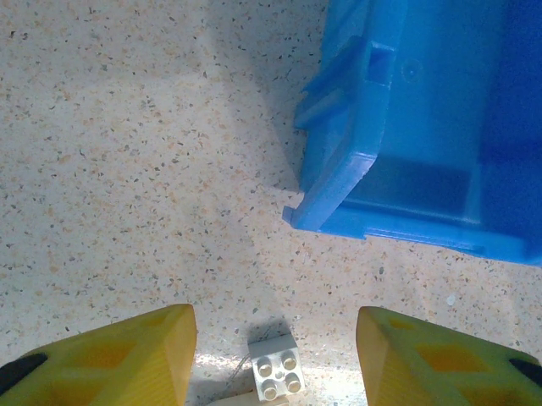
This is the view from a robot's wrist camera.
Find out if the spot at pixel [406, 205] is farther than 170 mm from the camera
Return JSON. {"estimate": true}
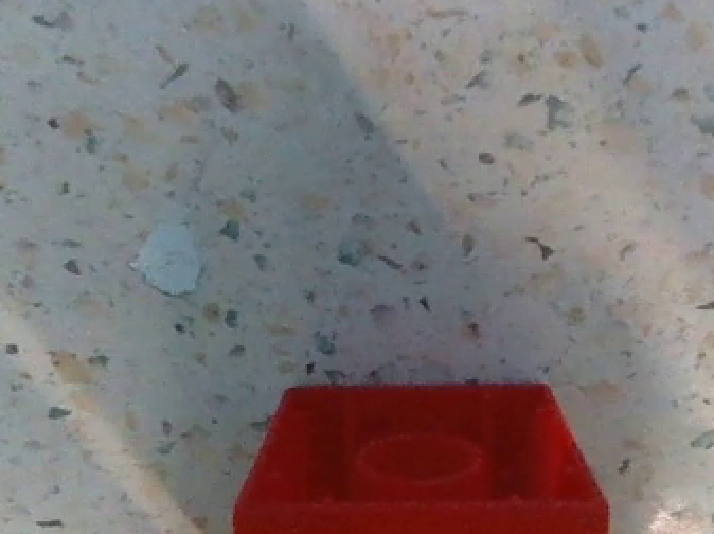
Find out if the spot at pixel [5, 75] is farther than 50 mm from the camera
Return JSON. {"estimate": true}
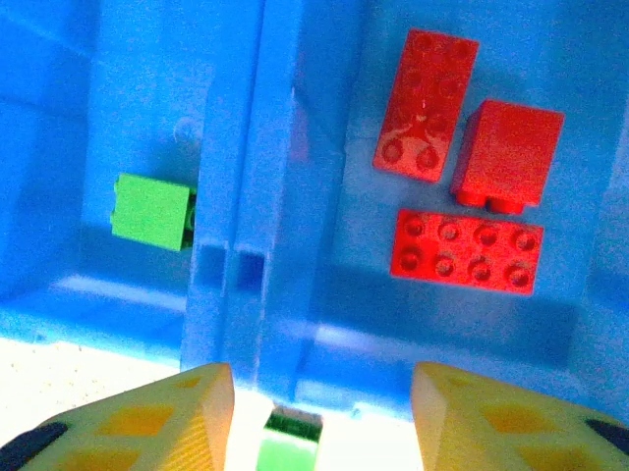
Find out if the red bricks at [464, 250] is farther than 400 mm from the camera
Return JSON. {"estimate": false}
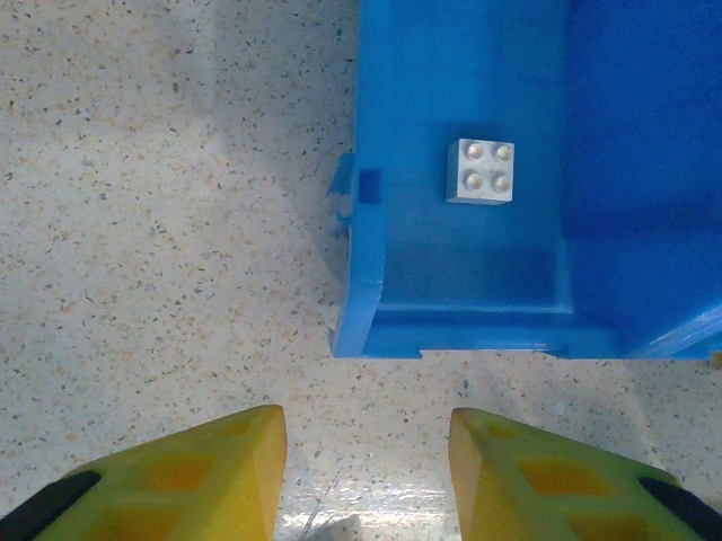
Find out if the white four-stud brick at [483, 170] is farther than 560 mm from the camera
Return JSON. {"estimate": false}
